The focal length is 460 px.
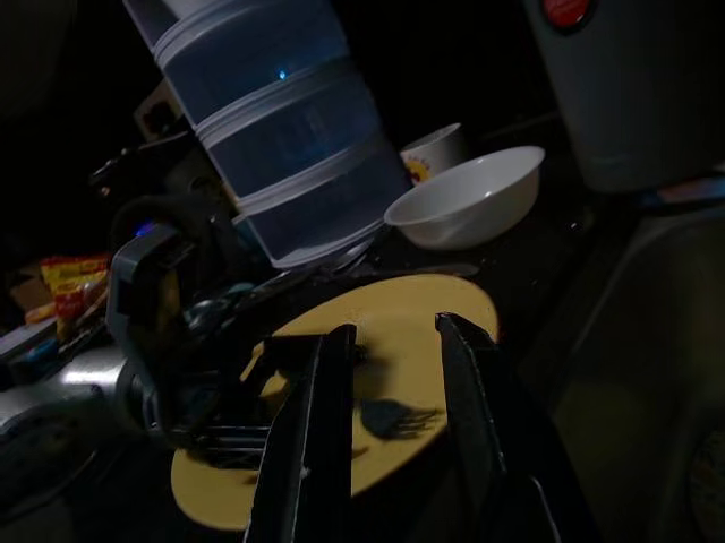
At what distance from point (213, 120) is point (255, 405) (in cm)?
38.2

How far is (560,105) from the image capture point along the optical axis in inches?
15.31

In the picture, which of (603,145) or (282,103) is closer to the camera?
(603,145)

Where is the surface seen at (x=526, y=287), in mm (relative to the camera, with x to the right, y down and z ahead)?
(116, 19, 316)

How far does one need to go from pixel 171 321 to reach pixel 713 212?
402 millimetres

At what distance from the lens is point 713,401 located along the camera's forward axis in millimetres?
373

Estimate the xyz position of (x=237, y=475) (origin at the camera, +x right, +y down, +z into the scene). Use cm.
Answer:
(-6.7, 11.8, 24.6)

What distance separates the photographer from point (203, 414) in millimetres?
262

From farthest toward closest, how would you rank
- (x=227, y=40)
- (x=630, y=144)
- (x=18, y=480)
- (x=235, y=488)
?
(x=227, y=40)
(x=630, y=144)
(x=18, y=480)
(x=235, y=488)

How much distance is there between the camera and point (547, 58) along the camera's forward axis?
0.368 meters

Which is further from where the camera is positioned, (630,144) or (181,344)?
(630,144)

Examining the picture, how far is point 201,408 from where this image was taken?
0.862ft

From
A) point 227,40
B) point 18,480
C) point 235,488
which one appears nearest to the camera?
point 235,488

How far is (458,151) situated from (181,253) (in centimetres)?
37.7

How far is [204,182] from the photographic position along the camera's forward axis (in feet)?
2.704

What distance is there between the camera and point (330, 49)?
23.29 inches

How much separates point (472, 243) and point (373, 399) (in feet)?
0.625

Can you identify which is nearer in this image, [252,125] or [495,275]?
[495,275]

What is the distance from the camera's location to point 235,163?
1.889ft

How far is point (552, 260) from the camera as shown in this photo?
1.091 feet

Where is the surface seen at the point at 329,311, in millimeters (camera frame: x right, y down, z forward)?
(-27, 43, 385)

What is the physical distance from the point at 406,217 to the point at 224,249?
307 mm

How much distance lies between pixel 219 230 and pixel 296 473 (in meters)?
0.618
